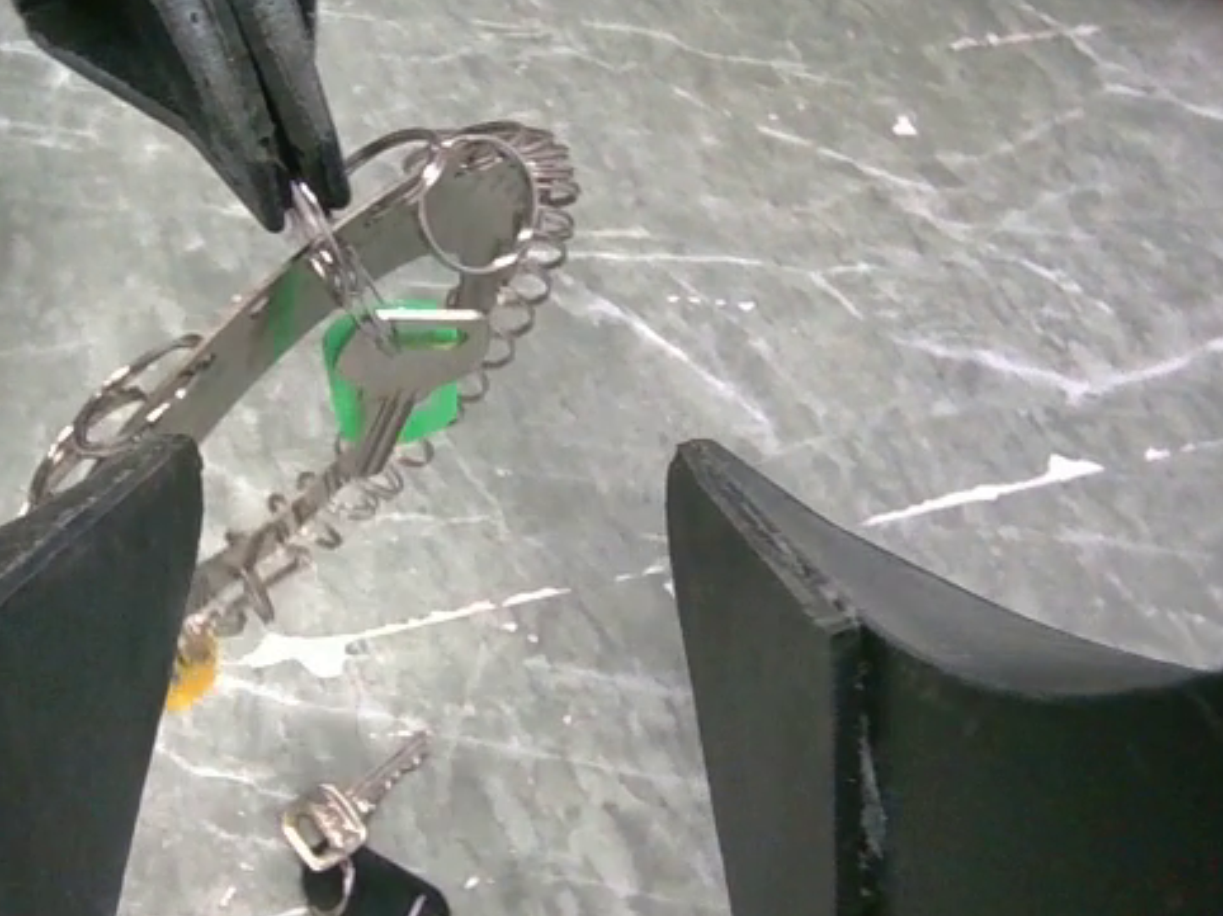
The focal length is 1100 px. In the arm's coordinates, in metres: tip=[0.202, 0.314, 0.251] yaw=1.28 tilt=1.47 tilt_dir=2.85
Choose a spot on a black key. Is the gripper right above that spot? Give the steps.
Black key: pixel (371, 894)
Spot straight below the gripper: (443, 816)
Error right in the image ≈ -0.020 m
Error up in the image ≈ -0.023 m
Image right, in the arm's axes = (cos(yaw), sin(yaw)) = (cos(1.28), sin(1.28)) = (0.287, 0.958)
Image up, in the arm's axes = (-sin(yaw), cos(yaw)) = (-0.958, 0.287)
Move = error right × image right + error up × image up = -0.020 × (0.287, 0.958) + (-0.023) × (-0.958, 0.287) = (0.016, -0.026) m
New position = tip + move = (0.202, 0.314) + (0.016, -0.026) = (0.218, 0.288) m
Distance to move = √(0.016² + (-0.026)²) = 0.031 m
Lined up (within 0.02 m)? 0.031 ≥ 0.02, so no
